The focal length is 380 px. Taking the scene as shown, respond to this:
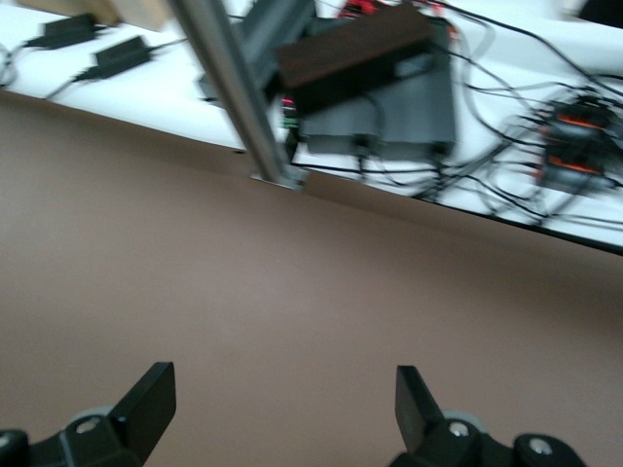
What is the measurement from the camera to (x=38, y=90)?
0.770 metres

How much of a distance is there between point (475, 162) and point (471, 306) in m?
0.229

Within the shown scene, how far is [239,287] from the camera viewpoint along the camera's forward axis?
1.889 feet

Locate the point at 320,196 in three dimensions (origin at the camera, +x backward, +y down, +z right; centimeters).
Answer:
(-61.1, -6.3, 1.1)

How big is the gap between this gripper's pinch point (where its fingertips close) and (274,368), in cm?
39.1

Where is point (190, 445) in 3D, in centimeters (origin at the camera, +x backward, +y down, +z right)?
(-51.0, 28.7, -16.9)

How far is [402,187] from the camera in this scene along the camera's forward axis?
1.961 feet

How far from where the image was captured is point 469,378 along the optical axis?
495mm

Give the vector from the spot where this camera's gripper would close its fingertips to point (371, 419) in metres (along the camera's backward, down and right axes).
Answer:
(-0.329, 0.184, 0.086)

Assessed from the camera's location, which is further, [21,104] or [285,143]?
[21,104]

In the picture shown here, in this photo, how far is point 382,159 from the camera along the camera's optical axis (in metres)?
0.621

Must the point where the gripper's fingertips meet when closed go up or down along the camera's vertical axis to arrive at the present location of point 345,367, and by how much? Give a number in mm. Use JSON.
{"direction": "down", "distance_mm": 123}

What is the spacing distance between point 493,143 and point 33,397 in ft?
2.652

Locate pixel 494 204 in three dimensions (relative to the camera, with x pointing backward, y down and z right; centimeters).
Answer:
(-57.0, -4.6, 27.5)

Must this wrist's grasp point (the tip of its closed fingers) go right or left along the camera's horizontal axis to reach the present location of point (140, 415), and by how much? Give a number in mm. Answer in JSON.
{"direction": "left", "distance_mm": 45}

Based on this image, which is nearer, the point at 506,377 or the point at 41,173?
the point at 506,377

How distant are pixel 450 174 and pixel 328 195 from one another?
0.195m

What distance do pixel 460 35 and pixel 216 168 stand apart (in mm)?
502

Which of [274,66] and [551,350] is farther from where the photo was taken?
[274,66]

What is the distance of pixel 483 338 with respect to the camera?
51.0 centimetres

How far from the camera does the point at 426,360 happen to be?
50.9cm

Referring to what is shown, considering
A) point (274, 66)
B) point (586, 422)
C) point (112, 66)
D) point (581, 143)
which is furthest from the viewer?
point (112, 66)

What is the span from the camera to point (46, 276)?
0.622m

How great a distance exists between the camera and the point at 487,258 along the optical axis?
0.545 meters

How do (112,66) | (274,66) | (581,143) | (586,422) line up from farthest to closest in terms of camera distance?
(112,66) > (274,66) > (581,143) > (586,422)

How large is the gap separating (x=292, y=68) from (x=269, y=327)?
15.77 inches

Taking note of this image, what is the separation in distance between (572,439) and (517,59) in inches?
23.15
